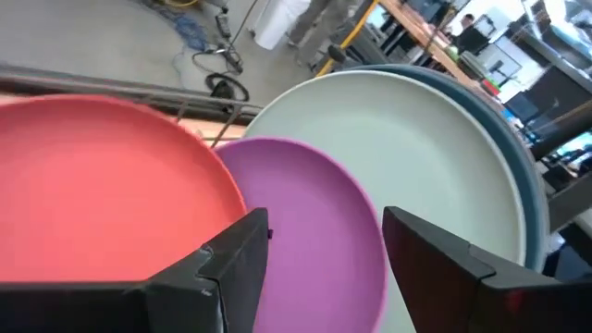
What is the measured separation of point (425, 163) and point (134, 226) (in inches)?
8.78

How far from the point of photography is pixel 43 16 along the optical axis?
1.535m

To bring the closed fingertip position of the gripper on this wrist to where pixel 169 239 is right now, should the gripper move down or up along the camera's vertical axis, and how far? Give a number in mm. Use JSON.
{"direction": "down", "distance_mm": 30}

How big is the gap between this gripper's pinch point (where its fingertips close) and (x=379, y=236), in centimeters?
11.9

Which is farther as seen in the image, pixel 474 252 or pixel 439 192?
pixel 439 192

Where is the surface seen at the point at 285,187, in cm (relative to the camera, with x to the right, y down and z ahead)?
(-1.1, 1.5, 24.7)

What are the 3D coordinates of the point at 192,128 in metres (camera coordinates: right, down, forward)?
(-0.157, -0.062, 0.447)

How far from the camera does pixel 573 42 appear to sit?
12.469ft

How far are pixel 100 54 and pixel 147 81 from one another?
0.875ft

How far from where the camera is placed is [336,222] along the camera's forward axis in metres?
0.235

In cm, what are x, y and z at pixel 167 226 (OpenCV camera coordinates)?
(-9.3, 4.0, 21.3)

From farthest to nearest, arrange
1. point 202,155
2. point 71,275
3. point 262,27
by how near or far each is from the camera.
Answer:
point 262,27, point 202,155, point 71,275

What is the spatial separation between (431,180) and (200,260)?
21.5 centimetres

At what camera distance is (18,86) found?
0.315 meters

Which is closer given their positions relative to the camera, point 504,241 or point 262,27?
point 504,241

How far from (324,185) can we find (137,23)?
7.484 feet

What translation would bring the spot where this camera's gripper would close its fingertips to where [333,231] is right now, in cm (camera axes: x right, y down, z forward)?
(1.7, 2.9, 12.5)

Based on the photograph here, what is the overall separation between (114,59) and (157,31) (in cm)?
53.1

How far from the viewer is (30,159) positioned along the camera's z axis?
182 millimetres

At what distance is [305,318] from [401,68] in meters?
0.215

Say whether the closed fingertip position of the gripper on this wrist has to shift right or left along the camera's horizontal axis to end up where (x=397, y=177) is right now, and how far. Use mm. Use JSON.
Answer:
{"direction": "right", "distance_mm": 72}

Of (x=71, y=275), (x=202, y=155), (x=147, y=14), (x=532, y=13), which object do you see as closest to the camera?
(x=71, y=275)

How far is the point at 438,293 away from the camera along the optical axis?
0.069 metres

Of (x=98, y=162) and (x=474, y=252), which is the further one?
(x=98, y=162)

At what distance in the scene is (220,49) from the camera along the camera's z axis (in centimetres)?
242.8

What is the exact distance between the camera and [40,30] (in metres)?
1.471

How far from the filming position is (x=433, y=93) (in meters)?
0.232
